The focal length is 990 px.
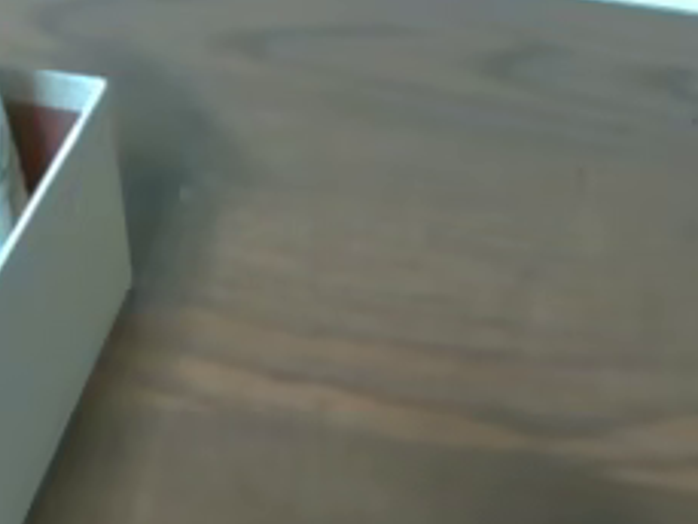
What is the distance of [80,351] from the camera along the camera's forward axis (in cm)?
34.9

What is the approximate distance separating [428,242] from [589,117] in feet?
0.437

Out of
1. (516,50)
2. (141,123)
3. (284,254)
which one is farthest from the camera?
(516,50)

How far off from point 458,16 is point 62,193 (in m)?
0.323

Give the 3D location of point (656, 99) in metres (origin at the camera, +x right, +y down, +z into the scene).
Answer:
(0.160, -0.084, 0.523)

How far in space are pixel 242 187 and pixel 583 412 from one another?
0.595 feet

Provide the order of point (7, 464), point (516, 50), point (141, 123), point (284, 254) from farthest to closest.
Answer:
point (516, 50) → point (141, 123) → point (284, 254) → point (7, 464)

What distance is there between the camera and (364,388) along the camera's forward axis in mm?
365

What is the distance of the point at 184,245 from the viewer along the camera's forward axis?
41.7 centimetres

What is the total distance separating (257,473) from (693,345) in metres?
0.184

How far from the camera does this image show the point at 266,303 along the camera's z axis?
0.396 m

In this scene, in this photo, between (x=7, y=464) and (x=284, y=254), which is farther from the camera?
(x=284, y=254)

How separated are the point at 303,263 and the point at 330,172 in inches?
2.49

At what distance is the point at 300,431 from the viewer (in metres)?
0.349

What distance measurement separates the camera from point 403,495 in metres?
0.332

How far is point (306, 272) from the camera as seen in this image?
1.344 ft

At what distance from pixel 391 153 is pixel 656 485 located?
20.5cm

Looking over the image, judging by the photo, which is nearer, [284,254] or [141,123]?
[284,254]

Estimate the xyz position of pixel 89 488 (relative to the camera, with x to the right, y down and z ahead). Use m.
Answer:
(-0.087, 0.076, 0.326)

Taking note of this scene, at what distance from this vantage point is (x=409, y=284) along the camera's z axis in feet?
1.342

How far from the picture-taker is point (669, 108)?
1.701 ft

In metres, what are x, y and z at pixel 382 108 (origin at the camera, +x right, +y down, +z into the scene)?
(0.017, -0.075, 0.501)
